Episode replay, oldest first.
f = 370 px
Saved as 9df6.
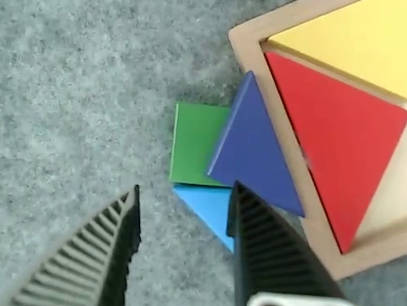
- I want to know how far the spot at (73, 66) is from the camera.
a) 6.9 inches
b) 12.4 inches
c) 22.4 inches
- a)
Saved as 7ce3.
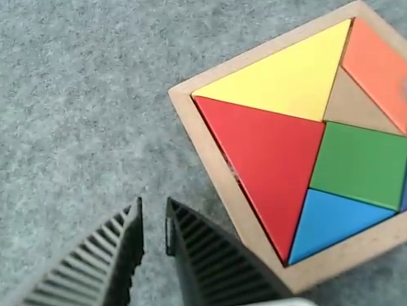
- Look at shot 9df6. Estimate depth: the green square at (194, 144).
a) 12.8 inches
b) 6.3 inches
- b)
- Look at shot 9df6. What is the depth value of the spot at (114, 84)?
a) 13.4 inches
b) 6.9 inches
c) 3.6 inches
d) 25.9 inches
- b)
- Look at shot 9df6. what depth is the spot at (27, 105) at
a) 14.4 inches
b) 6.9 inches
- b)
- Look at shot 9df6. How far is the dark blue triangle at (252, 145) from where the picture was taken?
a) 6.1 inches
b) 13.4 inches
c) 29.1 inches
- a)
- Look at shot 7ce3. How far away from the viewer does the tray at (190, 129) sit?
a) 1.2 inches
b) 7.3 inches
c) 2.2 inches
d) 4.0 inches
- b)
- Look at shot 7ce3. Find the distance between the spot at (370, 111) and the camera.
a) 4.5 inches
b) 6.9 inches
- b)
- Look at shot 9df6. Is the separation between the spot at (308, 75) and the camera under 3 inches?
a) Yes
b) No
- b)
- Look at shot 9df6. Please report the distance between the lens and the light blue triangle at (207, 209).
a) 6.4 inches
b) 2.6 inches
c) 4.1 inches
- a)
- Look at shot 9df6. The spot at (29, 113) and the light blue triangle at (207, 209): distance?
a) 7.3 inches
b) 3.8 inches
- b)
